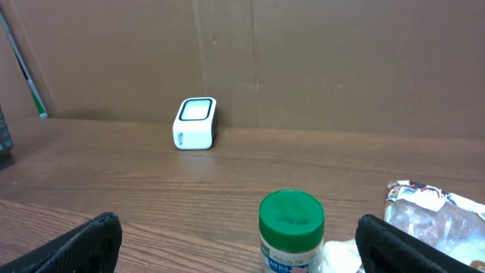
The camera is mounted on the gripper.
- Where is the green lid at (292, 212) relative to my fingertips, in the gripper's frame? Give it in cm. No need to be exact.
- Right by 5 cm, down by 10 cm, forward by 12 cm
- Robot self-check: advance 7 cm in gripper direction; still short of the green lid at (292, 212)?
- Yes
